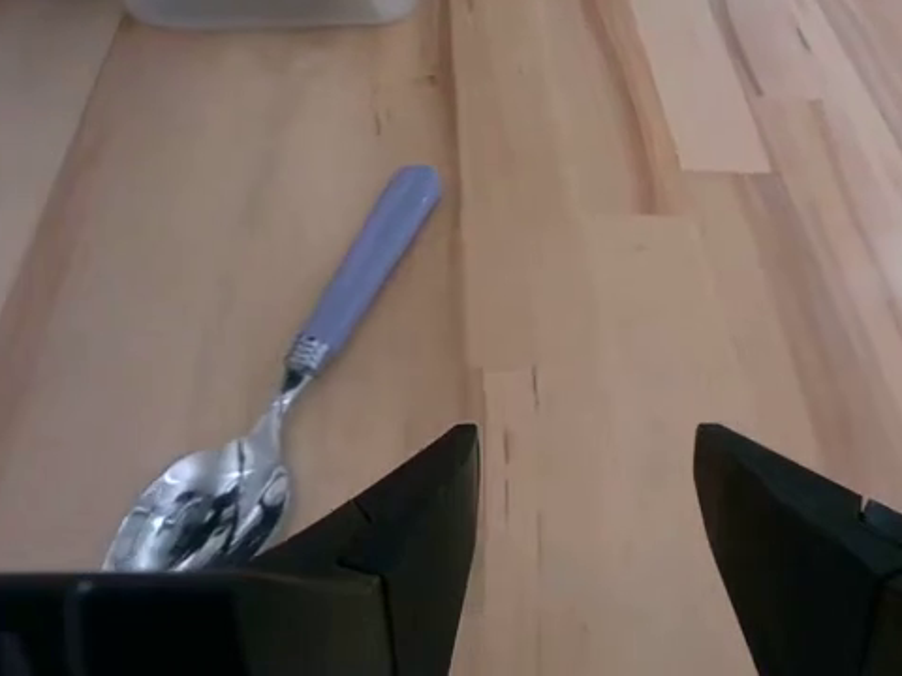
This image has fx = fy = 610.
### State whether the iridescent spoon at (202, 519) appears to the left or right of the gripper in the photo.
Left.

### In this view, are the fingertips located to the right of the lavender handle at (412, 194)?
Yes.

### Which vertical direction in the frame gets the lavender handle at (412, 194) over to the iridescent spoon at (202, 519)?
Down.

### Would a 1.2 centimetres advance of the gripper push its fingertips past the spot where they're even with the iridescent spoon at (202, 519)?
No.

